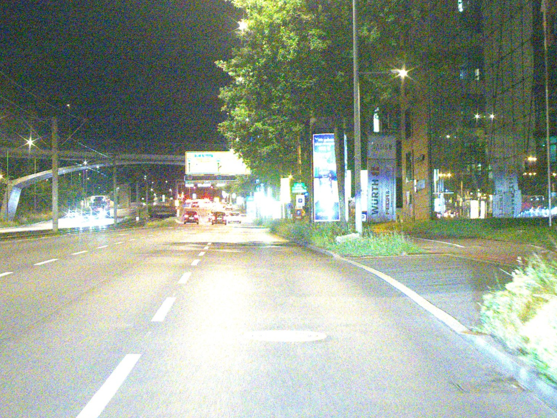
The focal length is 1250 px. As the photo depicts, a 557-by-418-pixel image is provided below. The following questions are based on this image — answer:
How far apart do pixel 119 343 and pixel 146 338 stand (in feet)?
1.32

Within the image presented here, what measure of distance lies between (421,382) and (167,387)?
1.97 m

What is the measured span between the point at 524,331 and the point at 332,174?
38.5m

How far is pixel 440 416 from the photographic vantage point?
27.2 feet

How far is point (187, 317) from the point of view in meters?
14.5

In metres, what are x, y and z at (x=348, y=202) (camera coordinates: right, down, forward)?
(2.76, -0.24, 49.05)

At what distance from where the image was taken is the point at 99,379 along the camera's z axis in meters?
9.79

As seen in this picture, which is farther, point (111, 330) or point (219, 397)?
point (111, 330)

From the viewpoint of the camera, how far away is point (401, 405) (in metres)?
8.72

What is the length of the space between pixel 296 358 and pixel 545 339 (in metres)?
2.66

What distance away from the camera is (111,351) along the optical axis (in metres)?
11.4

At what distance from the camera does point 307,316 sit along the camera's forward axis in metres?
14.6

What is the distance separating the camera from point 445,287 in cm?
1794

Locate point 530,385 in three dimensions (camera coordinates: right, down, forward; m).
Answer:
(1.92, 1.34, 9.49)

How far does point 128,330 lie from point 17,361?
252 cm

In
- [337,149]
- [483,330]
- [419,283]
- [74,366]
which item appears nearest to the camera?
[74,366]

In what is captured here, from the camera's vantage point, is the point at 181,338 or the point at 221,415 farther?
the point at 181,338

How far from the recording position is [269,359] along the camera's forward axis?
434 inches

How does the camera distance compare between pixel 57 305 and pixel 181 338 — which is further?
pixel 57 305

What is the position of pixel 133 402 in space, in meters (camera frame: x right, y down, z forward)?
(-1.02, 1.36, 8.84)

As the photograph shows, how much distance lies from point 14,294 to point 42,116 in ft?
203

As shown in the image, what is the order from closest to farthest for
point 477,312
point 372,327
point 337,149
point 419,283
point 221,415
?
point 221,415, point 372,327, point 477,312, point 419,283, point 337,149

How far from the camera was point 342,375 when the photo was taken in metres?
10.2
